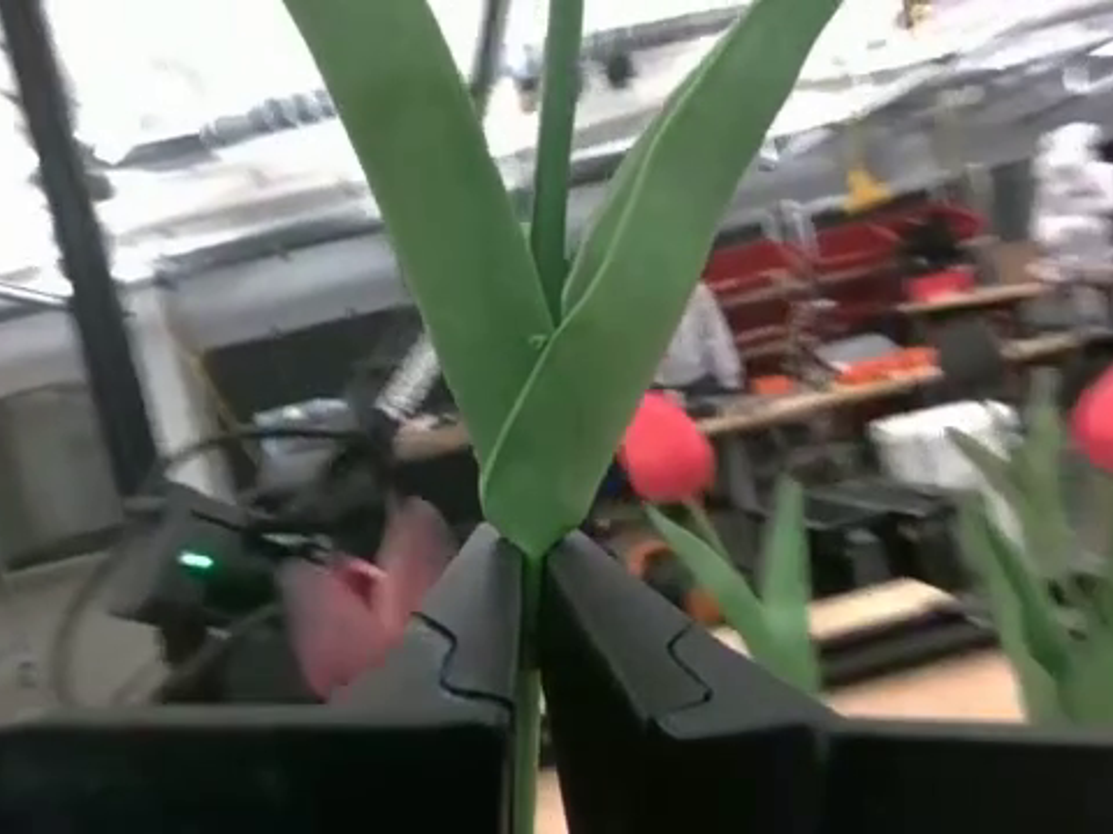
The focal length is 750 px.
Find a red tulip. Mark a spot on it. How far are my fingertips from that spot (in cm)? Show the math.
Where the fingertips would meet: pixel (535, 546), depth ≈ 10.9 cm
Red tulip: pixel (668, 459), depth ≈ 30.4 cm
Ahead = object depth - fingertip depth = 30.4 - 10.9 = 19.5 cm
Right of the fingertips ≈ 7.3 cm
Down from the fingertips ≈ -0.2 cm
Straight-line distance = sqrt(ahead^2 + right^2 + down^2) = sqrt(19.5^2 + 7.3^2 + (-0.2)^2) = 20.8 cm
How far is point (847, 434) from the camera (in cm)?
353.4
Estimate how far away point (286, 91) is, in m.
3.93
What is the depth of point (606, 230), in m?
0.10
